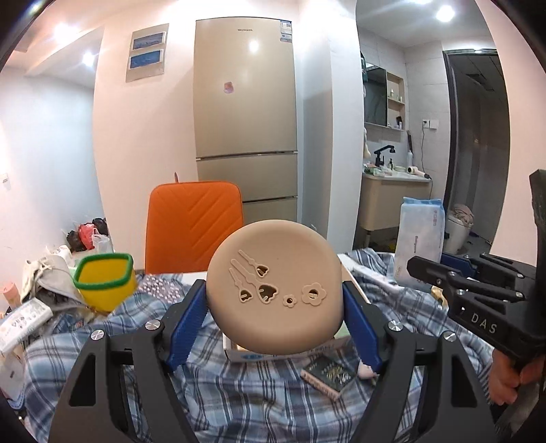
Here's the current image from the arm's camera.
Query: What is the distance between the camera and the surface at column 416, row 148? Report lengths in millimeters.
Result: Looks like 1635 millimeters.
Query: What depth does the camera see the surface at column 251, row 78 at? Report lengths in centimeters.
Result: 83.5 centimeters.
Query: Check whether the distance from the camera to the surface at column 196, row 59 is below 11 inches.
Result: No.
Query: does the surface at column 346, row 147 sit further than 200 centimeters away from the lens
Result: No.
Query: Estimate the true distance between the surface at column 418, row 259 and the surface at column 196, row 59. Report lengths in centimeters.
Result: Around 113.4 centimeters, point to point.
